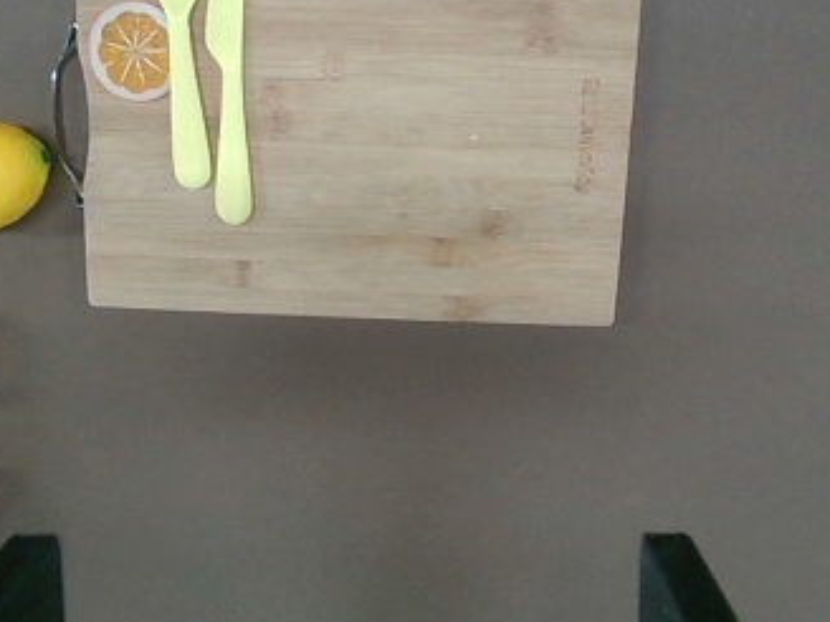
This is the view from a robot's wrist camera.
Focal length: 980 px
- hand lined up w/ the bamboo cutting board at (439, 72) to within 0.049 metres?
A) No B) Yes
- A
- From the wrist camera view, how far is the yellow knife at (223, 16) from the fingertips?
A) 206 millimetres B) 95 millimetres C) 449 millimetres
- C
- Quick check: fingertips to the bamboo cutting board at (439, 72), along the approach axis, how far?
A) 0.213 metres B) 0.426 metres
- B
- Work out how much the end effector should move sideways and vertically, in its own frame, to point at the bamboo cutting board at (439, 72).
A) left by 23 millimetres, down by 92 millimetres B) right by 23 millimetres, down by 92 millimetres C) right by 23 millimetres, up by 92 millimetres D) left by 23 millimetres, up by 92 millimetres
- C
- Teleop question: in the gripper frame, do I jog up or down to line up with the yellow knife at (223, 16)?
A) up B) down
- A
